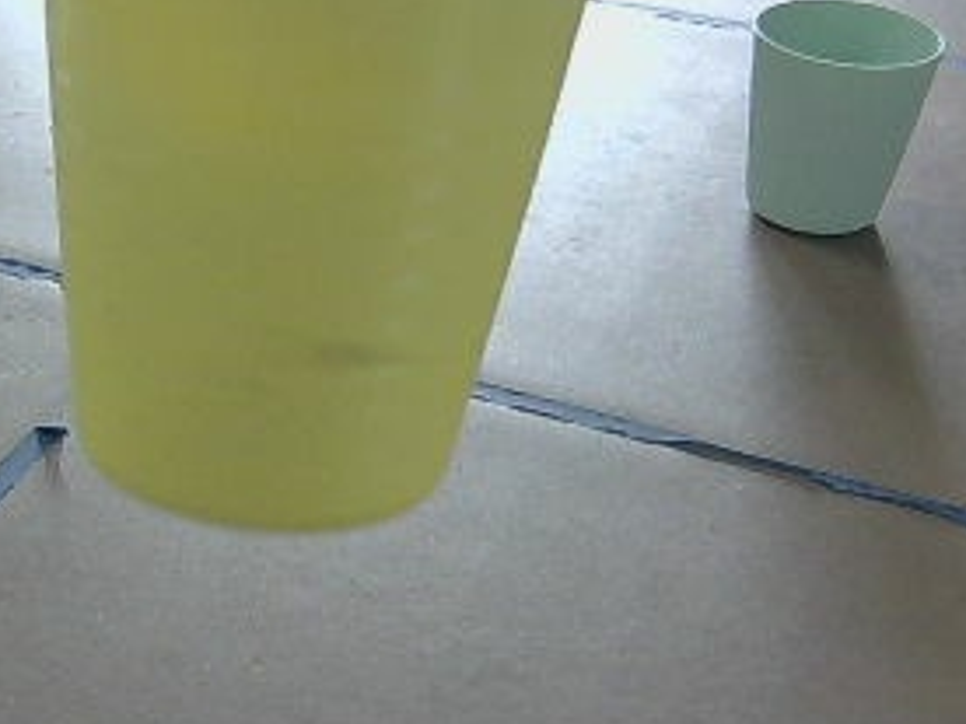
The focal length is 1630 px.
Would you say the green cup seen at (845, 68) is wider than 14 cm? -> nope
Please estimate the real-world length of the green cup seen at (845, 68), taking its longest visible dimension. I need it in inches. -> 3.9 in
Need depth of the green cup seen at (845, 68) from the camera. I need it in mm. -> 643 mm
